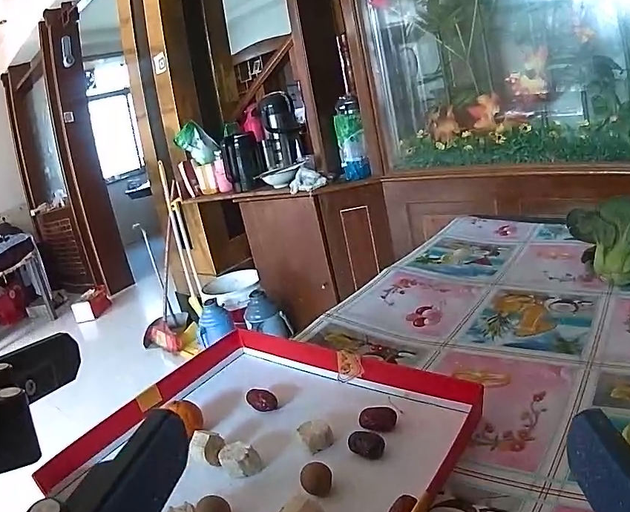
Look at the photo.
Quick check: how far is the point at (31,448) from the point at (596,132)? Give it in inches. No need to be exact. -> It comes to 58 inches.
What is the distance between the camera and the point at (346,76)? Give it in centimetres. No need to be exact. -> Approximately 167 centimetres.
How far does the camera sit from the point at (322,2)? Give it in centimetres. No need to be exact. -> About 161 centimetres from the camera.
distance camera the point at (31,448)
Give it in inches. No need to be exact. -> Estimated at 4 inches.
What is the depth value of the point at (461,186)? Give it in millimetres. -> Close to 1418 millimetres.
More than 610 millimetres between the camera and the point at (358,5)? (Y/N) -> Y
